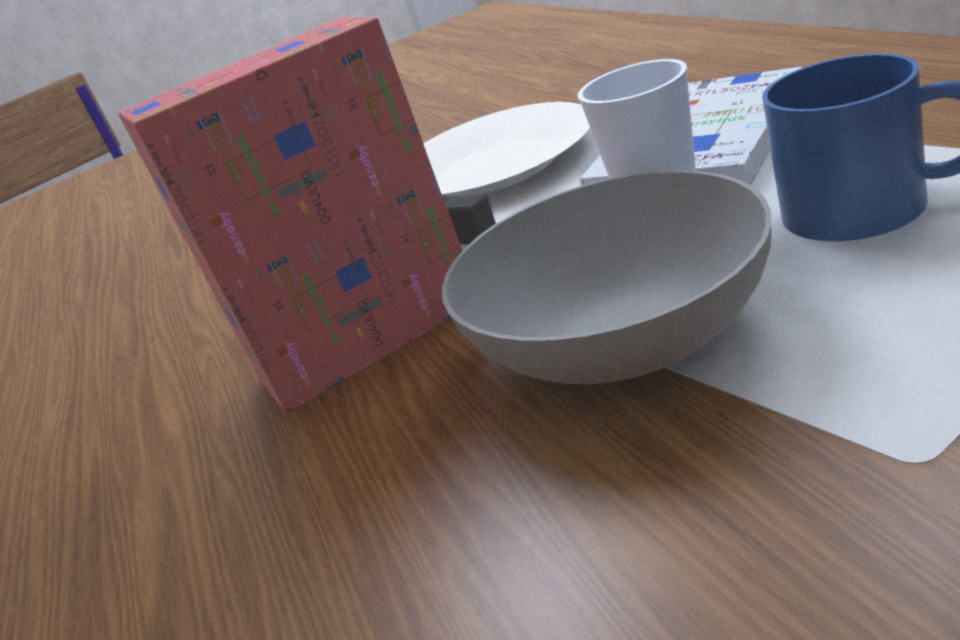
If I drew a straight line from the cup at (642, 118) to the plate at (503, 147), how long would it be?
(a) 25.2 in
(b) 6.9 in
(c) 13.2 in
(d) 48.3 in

c

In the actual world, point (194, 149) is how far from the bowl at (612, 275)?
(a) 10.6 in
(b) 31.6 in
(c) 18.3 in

a

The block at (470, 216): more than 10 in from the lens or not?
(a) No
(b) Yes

b

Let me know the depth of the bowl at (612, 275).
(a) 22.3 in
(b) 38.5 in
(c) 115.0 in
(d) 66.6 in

a

